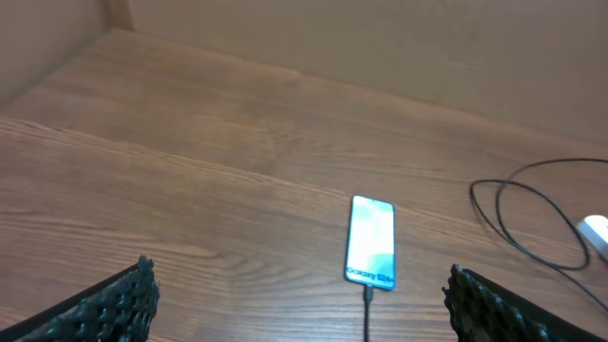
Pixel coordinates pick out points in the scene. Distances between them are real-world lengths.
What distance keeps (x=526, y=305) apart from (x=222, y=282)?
0.402m

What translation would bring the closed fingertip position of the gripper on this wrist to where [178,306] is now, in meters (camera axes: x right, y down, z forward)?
(-0.159, 0.136, 0.291)

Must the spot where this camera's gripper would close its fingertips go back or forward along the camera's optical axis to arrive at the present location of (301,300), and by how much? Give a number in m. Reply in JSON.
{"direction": "forward", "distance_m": 0.323}

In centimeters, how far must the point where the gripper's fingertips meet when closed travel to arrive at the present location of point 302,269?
36.9

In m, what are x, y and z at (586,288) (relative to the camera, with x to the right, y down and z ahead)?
(0.474, 0.196, 0.515)

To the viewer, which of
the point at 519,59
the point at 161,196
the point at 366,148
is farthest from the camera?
the point at 519,59

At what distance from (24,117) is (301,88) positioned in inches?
21.40

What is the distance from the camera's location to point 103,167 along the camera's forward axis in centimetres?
50.1

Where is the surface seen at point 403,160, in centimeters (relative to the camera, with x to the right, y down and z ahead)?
(20.6, -2.5, 64.5)

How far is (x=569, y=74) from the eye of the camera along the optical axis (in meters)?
0.720

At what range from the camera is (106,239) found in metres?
0.425

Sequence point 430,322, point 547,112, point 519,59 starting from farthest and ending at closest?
point 547,112 > point 519,59 > point 430,322

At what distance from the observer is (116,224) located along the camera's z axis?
44.2 centimetres

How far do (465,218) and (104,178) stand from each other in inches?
24.69

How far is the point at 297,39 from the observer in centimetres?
74.9

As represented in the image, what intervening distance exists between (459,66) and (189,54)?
66.2cm

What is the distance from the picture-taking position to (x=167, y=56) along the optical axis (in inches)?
29.19

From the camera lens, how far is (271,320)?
1.297 feet

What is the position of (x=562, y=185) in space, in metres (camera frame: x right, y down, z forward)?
(0.578, 0.031, 0.684)

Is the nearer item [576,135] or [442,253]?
[442,253]

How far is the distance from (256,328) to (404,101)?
64.4 centimetres

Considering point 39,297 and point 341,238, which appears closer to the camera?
point 39,297

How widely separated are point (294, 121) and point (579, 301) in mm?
593

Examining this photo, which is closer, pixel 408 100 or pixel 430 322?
pixel 430 322

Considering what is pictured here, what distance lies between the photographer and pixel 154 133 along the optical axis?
569mm

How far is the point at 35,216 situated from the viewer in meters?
0.429

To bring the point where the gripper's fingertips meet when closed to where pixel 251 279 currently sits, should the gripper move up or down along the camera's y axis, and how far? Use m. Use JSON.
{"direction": "down", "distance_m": 0.115}
